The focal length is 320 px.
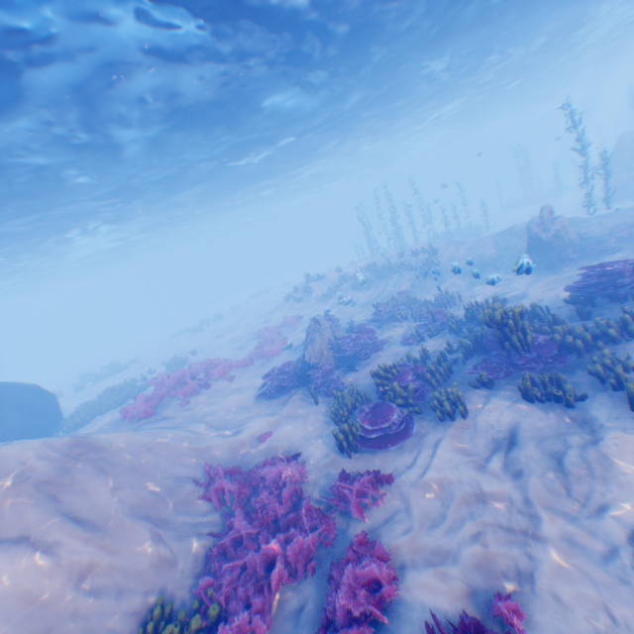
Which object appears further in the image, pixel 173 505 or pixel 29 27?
pixel 29 27

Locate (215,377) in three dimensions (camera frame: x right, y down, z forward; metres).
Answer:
(-4.98, 2.99, 15.55)

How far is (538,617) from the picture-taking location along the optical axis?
4203mm

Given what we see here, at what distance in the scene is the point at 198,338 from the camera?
31109mm

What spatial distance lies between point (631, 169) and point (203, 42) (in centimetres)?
3223

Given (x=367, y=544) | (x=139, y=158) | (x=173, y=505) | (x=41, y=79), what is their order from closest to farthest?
1. (x=367, y=544)
2. (x=173, y=505)
3. (x=41, y=79)
4. (x=139, y=158)

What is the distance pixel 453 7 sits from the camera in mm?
14109

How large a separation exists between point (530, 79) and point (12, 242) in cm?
4952

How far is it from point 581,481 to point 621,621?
2130 millimetres

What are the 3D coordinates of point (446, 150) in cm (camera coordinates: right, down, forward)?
(2758, -3561, 6762)

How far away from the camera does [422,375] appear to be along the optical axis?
33.3ft

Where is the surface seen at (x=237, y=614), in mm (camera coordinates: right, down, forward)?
(-1309, 4886, 5203)

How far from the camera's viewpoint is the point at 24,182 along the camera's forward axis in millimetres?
15523

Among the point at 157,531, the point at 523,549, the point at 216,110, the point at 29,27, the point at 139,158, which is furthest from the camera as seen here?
the point at 139,158

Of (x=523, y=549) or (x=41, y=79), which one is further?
(x=41, y=79)

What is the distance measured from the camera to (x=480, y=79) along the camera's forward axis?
26.5 meters

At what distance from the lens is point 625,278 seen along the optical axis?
8.51 m

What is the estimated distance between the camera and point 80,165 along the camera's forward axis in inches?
627

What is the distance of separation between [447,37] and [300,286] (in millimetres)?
18705

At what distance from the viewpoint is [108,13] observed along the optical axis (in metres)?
8.35

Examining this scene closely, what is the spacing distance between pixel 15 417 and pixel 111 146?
1330cm

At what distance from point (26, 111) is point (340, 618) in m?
16.5

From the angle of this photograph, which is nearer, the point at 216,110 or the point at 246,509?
the point at 246,509
